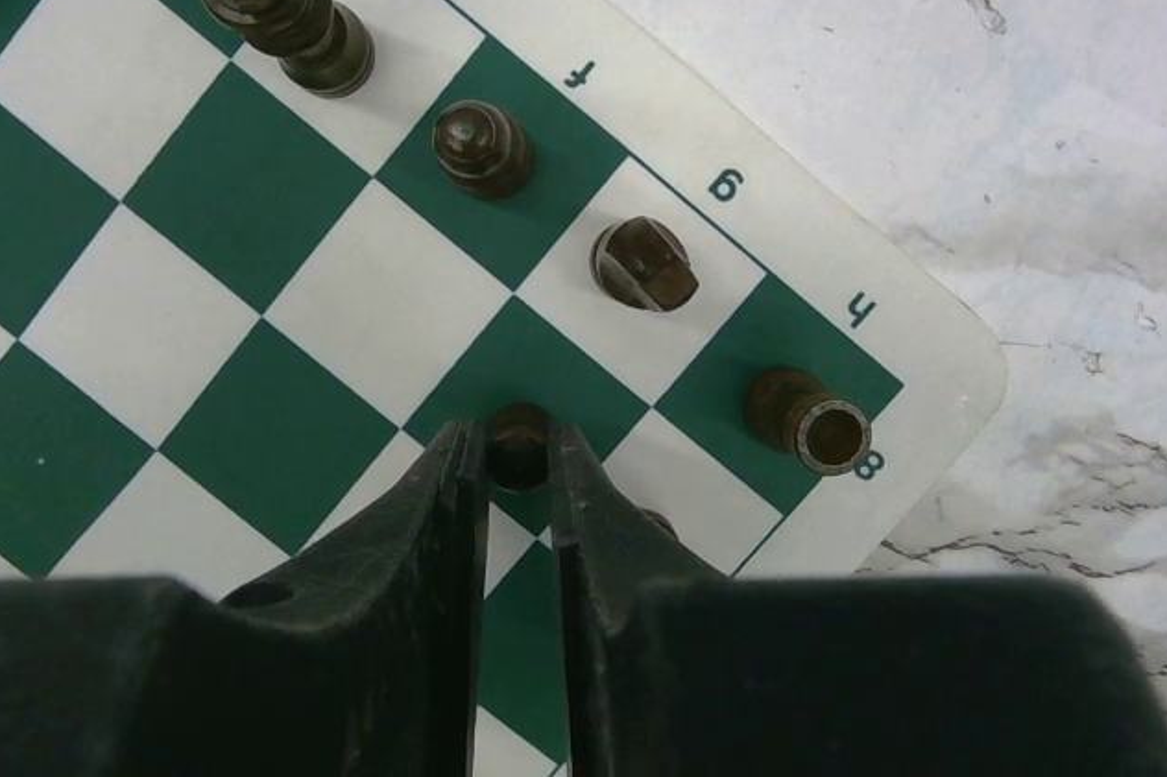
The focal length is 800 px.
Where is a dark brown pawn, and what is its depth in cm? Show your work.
Position in the image: (484, 154)
Edge pixels: (452, 179), (512, 119)
Size in the image = sqrt((512 - 452)**2 + (179 - 119)**2) = 85 px
Real size ~ 1.4 cm
Depth = focal length * real size / size in the image = 800 * 1.4 / 85 = 13.2 cm
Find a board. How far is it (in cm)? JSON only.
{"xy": [146, 298], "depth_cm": 16.6}
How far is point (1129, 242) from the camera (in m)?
0.164
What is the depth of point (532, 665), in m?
0.173
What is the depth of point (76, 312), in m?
0.166
